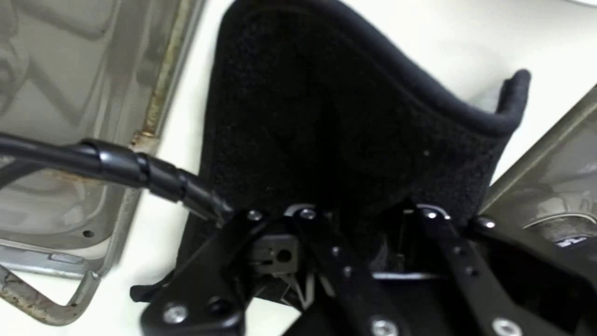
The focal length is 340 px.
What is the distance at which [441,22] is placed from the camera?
130mm

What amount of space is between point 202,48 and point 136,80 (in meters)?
0.032

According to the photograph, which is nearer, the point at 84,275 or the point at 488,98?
the point at 488,98

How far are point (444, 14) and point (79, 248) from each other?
0.210 metres

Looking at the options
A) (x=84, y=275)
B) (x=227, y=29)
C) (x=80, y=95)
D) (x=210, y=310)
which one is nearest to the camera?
(x=210, y=310)

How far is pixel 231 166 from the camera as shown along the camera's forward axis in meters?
0.145

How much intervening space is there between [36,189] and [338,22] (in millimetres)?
157

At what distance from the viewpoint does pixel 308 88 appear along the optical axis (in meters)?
0.128

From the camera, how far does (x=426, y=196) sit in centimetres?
14.6

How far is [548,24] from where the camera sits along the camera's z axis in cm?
13.4

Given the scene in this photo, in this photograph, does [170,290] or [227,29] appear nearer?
[170,290]

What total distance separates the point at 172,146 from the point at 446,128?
0.367 ft

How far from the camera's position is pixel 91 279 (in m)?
0.181

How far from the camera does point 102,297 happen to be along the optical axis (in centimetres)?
20.7

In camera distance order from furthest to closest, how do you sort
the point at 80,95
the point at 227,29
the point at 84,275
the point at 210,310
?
the point at 84,275, the point at 80,95, the point at 227,29, the point at 210,310

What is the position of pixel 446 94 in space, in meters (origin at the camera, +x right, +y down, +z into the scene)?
(0.053, -0.027, 0.124)

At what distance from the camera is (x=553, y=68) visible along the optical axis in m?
0.147

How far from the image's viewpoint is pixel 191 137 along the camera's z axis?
0.147m

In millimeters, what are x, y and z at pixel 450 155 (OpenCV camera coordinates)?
(58, -5, 134)

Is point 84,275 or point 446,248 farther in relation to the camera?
point 84,275

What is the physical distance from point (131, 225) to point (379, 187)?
0.409 ft

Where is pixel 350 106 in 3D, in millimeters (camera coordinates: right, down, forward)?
(19, -24, 130)

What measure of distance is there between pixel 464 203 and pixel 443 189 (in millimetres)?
14
